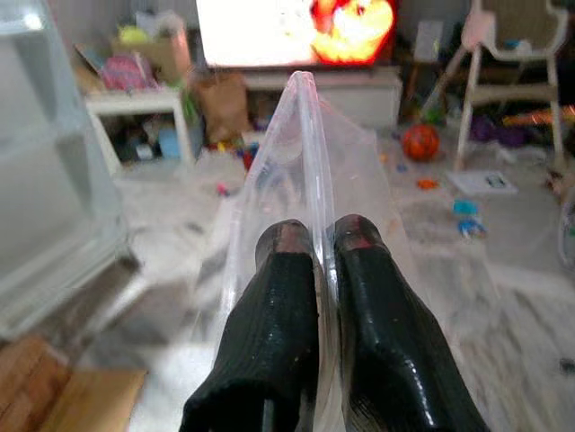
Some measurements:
Q: Depth reading at the point at (367,140)?
Options: 17 centimeters | 36 centimeters
A: 17 centimeters
Q: How much distance separates the camera from the point at (215,260)?
Options: 270 centimeters | 395 centimeters | 185 centimeters | 127 centimeters
A: 127 centimeters
Q: So how far away from us is the point at (134,280) in this picture?
Options: 120 centimeters | 68 centimeters | 211 centimeters
A: 120 centimeters
